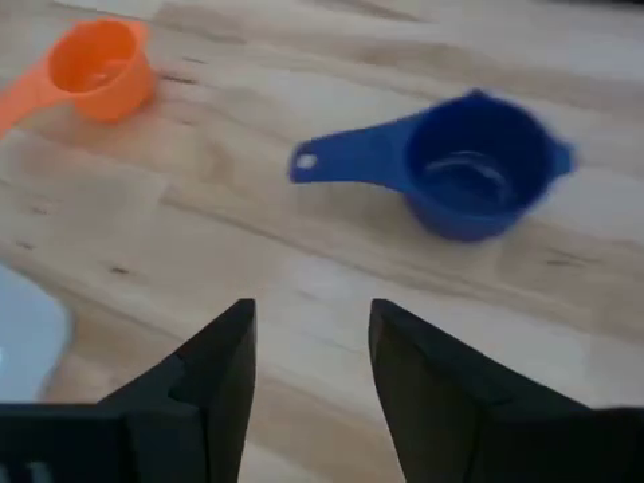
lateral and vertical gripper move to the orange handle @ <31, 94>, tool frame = Left 18cm, up 5cm
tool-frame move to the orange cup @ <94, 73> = Left 15cm, up 6cm, forward 26cm
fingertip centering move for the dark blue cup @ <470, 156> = Right 10cm, up 2cm
